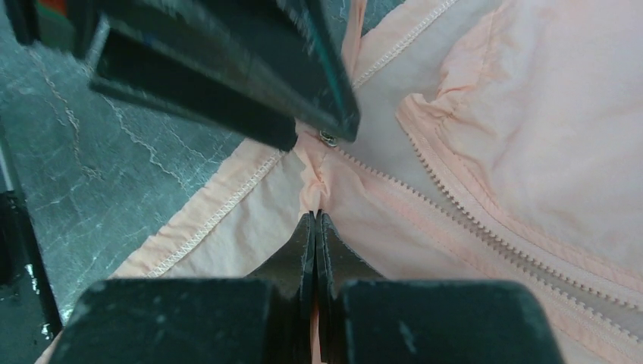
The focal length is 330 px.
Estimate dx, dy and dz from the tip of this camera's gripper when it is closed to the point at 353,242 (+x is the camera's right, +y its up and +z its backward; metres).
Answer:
(0.019, -0.013, -0.017)

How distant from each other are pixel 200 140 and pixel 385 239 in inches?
4.64

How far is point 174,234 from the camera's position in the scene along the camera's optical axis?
0.176 metres

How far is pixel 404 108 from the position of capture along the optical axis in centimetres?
16.9

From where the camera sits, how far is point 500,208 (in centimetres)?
16.5

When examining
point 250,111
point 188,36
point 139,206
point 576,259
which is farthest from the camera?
point 139,206

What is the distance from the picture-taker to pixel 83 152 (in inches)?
7.69

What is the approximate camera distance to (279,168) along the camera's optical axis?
182 millimetres

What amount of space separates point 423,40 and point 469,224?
10.8cm

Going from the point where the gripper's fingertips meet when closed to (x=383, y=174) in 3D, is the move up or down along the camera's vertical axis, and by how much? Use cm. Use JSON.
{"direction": "up", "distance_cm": 2.2}

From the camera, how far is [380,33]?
19.0cm

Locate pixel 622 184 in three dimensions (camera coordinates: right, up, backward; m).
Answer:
(0.151, -0.001, -0.162)

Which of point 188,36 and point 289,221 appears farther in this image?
point 289,221

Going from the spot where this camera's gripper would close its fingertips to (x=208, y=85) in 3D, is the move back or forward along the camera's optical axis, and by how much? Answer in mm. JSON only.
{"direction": "back", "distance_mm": 26}

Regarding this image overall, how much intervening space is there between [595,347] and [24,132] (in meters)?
0.331

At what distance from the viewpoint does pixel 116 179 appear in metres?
0.190

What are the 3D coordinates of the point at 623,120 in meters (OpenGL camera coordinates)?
(0.156, 0.032, -0.167)

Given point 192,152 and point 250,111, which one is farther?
point 192,152

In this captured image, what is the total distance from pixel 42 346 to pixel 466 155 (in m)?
0.240

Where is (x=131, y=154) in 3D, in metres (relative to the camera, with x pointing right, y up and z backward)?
(-0.111, 0.017, -0.192)

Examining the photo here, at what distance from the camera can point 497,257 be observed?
0.160 m

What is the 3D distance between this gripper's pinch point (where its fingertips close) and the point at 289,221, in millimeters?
29

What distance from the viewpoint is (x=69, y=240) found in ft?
0.606

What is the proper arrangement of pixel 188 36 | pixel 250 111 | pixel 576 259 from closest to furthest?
pixel 188 36 < pixel 250 111 < pixel 576 259

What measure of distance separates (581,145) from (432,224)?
0.288 ft

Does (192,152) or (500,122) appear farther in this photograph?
(192,152)

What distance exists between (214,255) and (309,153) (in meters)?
0.075
